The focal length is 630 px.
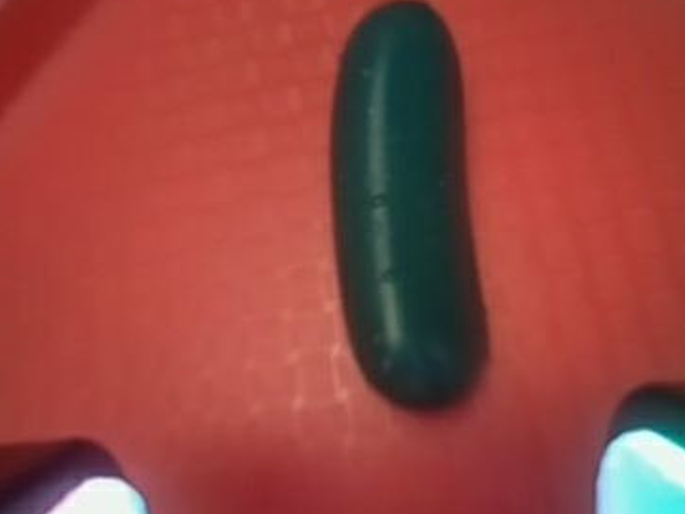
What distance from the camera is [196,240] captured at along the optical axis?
0.428 feet

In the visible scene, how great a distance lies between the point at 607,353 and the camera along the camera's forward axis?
11.5 centimetres

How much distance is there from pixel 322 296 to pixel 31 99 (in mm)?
81

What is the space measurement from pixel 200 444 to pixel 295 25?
9.1cm

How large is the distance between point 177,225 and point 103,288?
2.0cm

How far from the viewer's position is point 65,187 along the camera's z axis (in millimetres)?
137

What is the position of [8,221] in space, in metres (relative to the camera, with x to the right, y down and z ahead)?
(-0.072, -0.008, 0.136)

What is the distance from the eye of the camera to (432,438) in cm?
11.5

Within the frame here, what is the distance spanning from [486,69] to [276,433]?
86mm

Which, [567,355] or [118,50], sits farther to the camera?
[118,50]

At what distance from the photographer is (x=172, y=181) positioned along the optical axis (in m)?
0.134

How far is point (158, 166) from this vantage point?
0.445ft

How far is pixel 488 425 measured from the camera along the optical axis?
0.376ft

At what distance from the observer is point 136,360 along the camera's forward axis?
0.126 metres

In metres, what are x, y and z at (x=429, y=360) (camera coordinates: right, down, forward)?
(0.015, 0.018, 0.109)

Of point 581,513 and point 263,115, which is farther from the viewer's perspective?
point 263,115
